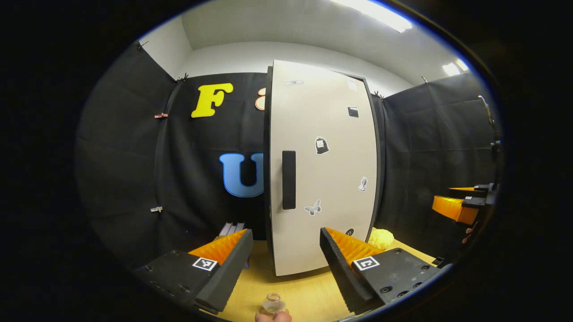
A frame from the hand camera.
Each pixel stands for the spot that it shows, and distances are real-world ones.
Operator: If I drew a straight line from the point at [193, 141] to the point at [164, 133], how long would it be? Use a full sentence.
Robot: The Euclidean distance from the point at [193, 141] to the point at [164, 133] measures 242 millimeters.
Operator: If I drew a straight line from the point at [188, 73] to the point at [182, 230], how long would it be? Use a full sentence.
Robot: The Euclidean distance from the point at [188, 73] to the point at [182, 230] measures 1454 millimeters.
Operator: If I drew a straight line from the point at [206, 188] to the point at [384, 109], how long would it be? Use a full sentence.
Robot: The Euclidean distance from the point at [206, 188] to the point at [384, 109] measures 1655 millimeters.
